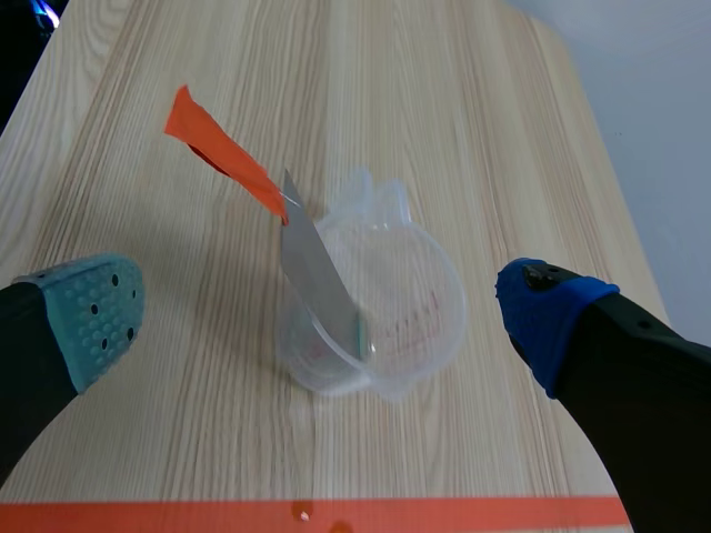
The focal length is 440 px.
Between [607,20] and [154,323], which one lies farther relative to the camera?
[607,20]

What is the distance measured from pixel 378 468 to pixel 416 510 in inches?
1.34

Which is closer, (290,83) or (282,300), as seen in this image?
(282,300)

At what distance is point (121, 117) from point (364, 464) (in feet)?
0.91

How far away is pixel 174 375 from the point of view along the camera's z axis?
0.777ft

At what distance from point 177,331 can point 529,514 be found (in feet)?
0.85

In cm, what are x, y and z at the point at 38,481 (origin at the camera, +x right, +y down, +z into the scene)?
(-14.6, 9.8, 19.4)

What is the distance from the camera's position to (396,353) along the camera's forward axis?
0.987 ft

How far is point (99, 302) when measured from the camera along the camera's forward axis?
3.62 inches

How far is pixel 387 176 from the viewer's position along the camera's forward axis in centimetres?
37.4

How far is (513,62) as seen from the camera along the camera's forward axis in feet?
1.84

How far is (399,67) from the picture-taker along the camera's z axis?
0.45 metres

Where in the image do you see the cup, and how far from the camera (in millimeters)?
(372, 305), 310 millimeters

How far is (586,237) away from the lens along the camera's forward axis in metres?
0.46

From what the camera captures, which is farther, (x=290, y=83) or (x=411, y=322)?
(x=290, y=83)

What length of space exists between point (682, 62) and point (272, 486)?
76.4 centimetres

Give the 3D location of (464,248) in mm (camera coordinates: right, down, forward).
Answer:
(89, -14, 376)

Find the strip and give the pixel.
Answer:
(319, 270)

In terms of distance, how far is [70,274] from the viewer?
85 millimetres
